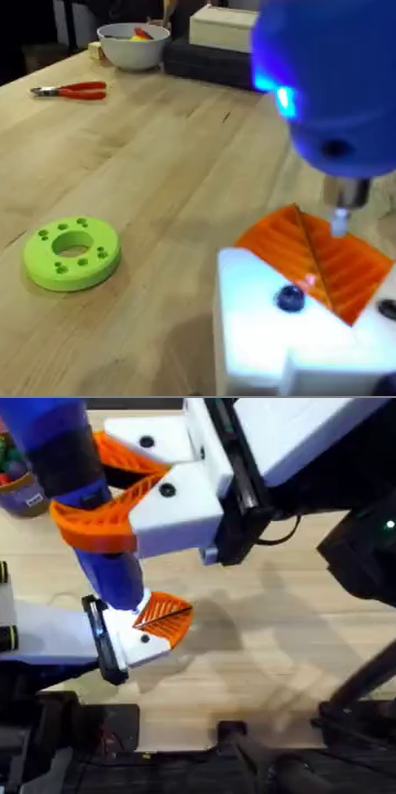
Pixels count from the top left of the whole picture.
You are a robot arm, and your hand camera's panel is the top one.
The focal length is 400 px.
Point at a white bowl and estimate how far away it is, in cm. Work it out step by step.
Pixel: (133, 45)
Edge pixels: (101, 46), (163, 46)
Size in the image = 163 - 101 = 62 px
Actual size ≈ 12.4 cm
Distance = focal length × actual size / size in the image = 400 × 12.4 / 62 = 80.0 cm
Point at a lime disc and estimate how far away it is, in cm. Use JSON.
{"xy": [71, 252], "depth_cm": 39.5}
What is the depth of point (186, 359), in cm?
31.4
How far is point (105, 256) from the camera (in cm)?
37.9
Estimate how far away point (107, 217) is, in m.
0.451
